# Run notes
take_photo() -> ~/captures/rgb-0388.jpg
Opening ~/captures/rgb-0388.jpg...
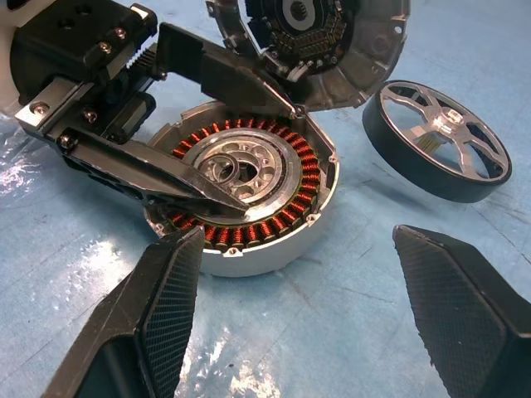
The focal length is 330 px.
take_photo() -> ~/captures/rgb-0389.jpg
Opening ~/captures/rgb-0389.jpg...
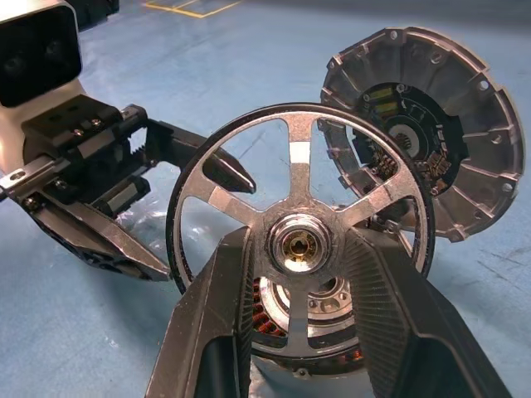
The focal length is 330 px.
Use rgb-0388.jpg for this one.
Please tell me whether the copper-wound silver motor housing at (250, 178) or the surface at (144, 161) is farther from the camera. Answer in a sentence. The copper-wound silver motor housing at (250, 178) lies farther out.
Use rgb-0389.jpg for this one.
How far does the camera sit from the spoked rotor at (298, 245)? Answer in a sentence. The depth is 97 millimetres.
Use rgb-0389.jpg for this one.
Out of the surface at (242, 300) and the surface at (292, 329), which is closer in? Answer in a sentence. The surface at (242, 300) is nearer the lens.
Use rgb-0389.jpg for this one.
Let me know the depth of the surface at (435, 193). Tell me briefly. Looks like 139 millimetres.
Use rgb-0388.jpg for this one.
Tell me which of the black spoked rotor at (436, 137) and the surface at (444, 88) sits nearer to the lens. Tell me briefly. Should be the black spoked rotor at (436, 137).
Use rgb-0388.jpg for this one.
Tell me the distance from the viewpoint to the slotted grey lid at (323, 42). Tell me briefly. 139 millimetres from the camera.
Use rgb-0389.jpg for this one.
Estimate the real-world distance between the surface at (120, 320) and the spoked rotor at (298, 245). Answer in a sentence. I get 143 millimetres.
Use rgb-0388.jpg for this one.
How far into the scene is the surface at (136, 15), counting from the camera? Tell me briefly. Around 143 millimetres.
